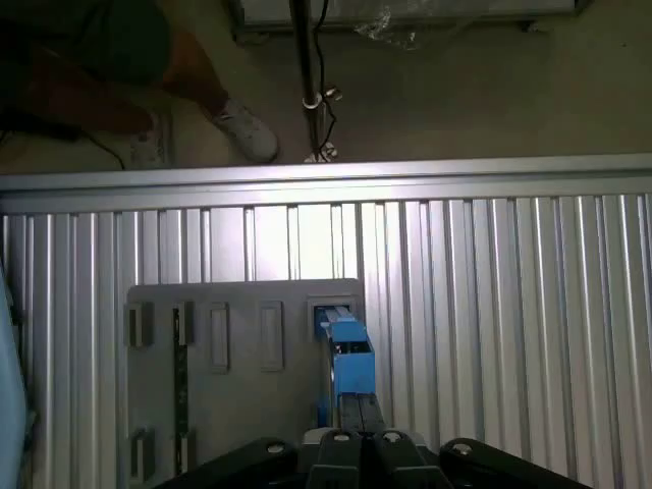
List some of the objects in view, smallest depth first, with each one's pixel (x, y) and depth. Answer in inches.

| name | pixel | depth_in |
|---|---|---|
| gray fixture plate | [255, 359] | 13.4 |
| white shoe | [152, 149] | 43.9 |
| white shoe | [256, 141] | 44.6 |

